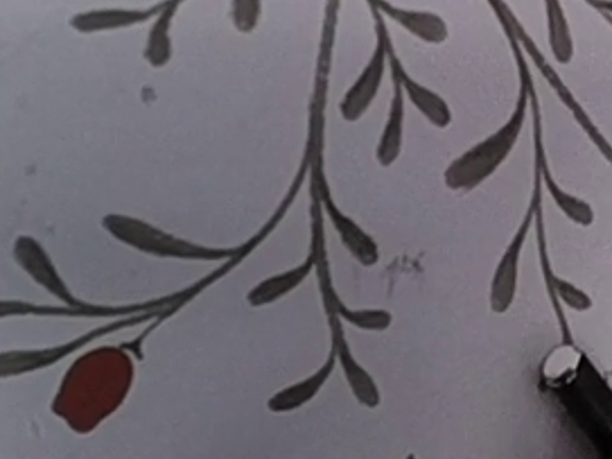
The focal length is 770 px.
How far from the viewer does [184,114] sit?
0.265ft

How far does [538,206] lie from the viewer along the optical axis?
0.092 m

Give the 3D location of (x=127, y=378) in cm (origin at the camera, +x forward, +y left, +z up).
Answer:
(8.4, 2.0, -1.7)

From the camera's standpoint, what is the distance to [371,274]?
0.088 meters

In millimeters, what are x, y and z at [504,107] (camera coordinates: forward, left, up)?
(89, -24, 14)

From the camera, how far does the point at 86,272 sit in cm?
8.1

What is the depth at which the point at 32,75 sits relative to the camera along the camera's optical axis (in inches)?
3.01

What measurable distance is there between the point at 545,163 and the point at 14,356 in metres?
0.066

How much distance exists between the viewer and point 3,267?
0.258 feet

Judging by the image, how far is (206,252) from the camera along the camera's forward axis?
0.274 ft

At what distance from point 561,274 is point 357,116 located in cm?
3.3

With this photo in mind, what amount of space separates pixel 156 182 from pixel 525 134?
44mm

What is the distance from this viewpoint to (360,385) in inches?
3.55

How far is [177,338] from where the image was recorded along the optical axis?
8.4 centimetres

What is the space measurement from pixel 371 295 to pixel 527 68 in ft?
0.108

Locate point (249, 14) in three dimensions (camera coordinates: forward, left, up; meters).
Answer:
(0.081, 0.006, 0.023)

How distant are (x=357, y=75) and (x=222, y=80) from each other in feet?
0.050

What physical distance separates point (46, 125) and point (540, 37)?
0.058m
